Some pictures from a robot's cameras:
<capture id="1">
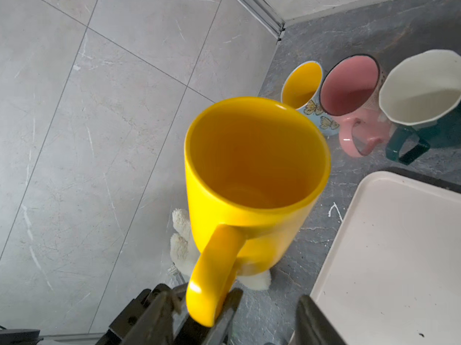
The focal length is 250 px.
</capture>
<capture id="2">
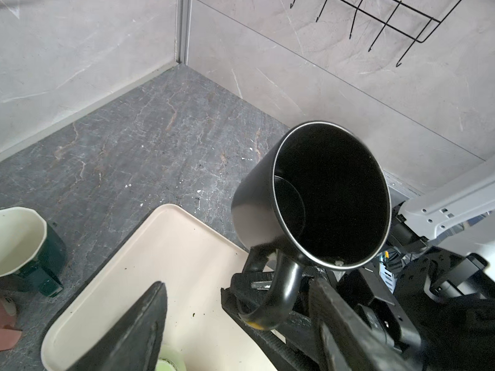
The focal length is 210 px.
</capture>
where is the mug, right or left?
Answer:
left
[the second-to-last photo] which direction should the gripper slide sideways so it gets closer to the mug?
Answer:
right
